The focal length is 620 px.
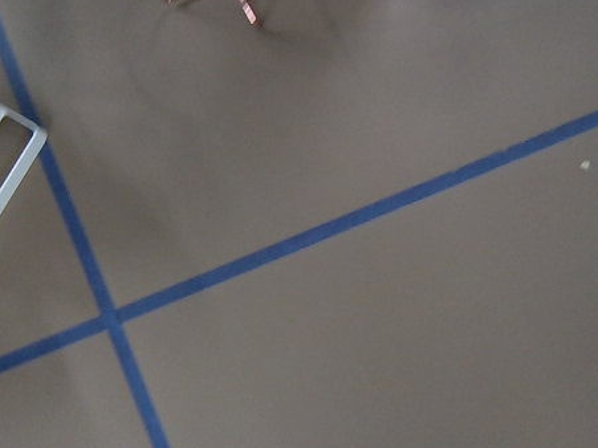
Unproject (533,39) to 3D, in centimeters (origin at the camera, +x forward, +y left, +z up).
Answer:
(39.0, -14.8, 11.7)

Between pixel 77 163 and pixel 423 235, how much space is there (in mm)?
222

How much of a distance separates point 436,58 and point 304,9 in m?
0.090

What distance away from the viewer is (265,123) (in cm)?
39.1

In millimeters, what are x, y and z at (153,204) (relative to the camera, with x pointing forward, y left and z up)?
(388, 91, 12)

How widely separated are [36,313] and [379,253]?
0.707 feet

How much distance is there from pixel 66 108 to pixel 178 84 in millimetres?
73

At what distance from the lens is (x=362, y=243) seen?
0.380 meters

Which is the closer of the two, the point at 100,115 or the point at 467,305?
the point at 467,305

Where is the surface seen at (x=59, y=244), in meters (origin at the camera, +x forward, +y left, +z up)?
(0.388, 0.150, -0.013)

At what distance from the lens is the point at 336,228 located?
1.252ft

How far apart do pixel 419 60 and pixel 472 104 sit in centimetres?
4.3

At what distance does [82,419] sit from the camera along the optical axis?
0.374m

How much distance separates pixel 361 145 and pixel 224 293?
0.125 metres

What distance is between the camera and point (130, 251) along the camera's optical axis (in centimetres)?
38.5

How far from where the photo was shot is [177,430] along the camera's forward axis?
371mm

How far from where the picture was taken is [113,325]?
1.247ft

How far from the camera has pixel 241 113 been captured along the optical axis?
1.287 ft

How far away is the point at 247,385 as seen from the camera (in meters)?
0.373
